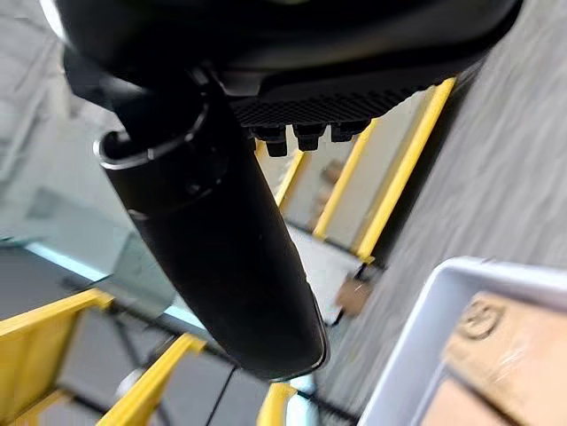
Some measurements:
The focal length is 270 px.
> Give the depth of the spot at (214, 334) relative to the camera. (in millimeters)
Looks like 85 millimeters.
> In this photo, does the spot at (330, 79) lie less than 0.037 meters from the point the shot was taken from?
No.
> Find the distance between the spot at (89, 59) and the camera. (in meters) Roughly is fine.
Approximately 0.05 meters.
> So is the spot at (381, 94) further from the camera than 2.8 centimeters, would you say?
Yes.
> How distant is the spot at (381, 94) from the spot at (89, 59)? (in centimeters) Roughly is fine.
My estimate is 6 centimeters.
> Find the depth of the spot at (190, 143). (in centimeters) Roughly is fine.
It's roughly 5 centimeters from the lens.
